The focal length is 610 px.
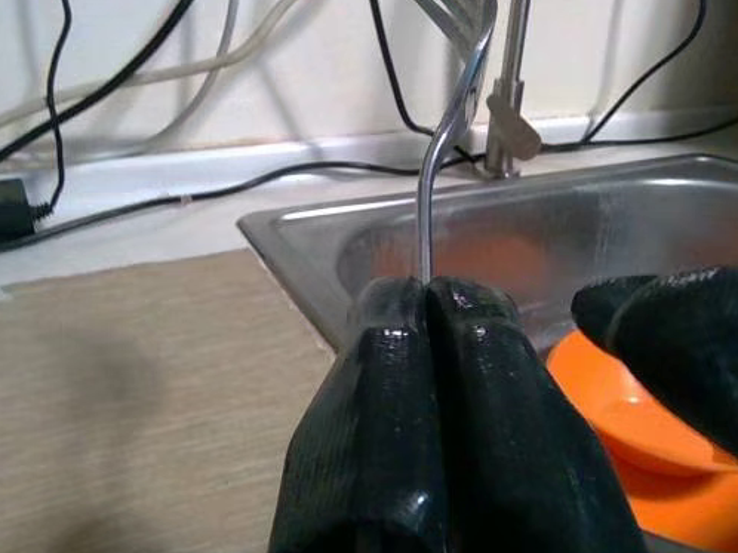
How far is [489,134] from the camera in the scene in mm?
537

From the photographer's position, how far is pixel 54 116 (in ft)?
1.264

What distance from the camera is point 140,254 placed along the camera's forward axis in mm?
394

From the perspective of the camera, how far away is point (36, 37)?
0.399 meters

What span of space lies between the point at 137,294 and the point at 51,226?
0.414 feet

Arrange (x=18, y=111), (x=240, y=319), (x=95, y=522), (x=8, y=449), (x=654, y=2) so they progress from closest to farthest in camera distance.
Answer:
(x=95, y=522), (x=8, y=449), (x=240, y=319), (x=18, y=111), (x=654, y=2)

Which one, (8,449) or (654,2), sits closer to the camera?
(8,449)

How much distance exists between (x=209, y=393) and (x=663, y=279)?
0.213 meters

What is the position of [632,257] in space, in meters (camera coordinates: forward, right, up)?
(0.617, 0.274, 0.020)

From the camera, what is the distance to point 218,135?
0.499m

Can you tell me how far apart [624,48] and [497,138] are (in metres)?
0.255

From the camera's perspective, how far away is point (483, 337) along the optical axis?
78 mm

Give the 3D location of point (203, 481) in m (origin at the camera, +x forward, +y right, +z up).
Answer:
(0.217, -0.059, -0.073)

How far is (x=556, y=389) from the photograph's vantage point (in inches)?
2.96

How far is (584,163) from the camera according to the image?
0.627m

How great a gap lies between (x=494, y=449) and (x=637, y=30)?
0.724m

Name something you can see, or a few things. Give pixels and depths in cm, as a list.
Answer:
- fork [476, 42]: 11.9 cm

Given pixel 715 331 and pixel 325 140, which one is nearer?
pixel 715 331
